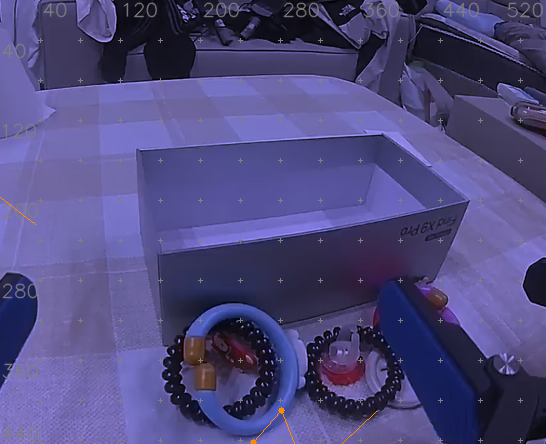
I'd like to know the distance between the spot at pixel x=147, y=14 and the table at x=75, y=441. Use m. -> approximately 1.280 m
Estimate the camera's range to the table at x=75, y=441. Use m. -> approximately 0.138 m
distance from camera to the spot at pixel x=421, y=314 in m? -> approximately 0.094 m
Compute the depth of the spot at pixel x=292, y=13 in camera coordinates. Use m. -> approximately 1.333 m
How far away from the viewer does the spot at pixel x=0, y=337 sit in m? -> approximately 0.077 m
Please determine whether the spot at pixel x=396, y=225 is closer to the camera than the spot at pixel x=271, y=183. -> yes
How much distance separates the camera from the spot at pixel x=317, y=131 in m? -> approximately 0.444 m
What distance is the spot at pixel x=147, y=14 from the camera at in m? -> approximately 1.116 m
